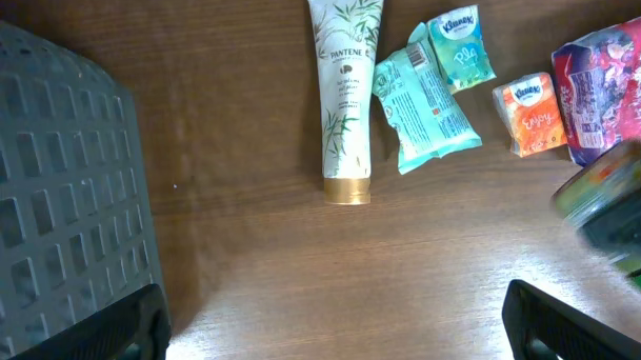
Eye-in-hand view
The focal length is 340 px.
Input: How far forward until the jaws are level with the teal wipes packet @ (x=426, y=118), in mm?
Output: The teal wipes packet @ (x=426, y=118): 250 mm.
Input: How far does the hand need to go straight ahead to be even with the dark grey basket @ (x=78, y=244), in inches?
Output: 5.0 in or so.
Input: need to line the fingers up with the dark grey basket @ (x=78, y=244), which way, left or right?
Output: left
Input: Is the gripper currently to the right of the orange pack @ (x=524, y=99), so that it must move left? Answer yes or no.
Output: No
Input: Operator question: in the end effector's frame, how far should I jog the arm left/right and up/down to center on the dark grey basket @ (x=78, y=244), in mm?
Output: It's 185 mm left and 76 mm down in the gripper's frame.
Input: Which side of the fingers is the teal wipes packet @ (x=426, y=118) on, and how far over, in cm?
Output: Estimate: 8.6 cm right.
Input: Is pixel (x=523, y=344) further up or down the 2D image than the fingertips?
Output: In the 2D image, pixel (x=523, y=344) appears further down.
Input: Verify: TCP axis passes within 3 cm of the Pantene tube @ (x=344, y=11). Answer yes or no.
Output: No
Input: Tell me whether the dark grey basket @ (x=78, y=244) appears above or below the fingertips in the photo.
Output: The dark grey basket @ (x=78, y=244) appears above the fingertips in the photo.
